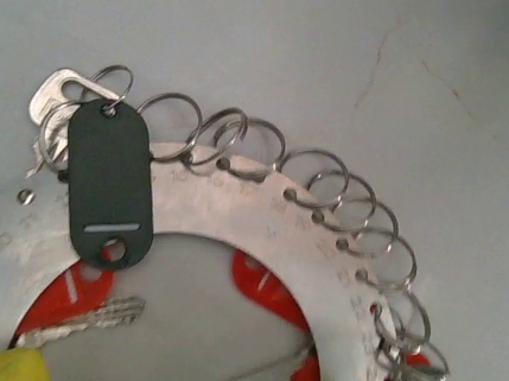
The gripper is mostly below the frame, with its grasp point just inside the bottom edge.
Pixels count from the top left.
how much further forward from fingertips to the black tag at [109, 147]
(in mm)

53 mm

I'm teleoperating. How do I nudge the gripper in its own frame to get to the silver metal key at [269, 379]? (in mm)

left: 3 mm, down: 37 mm, forward: 32 mm

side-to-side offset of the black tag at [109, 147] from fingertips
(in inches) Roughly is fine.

left: 2 in

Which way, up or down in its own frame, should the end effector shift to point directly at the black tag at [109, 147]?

up

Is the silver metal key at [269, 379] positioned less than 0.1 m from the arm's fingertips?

yes

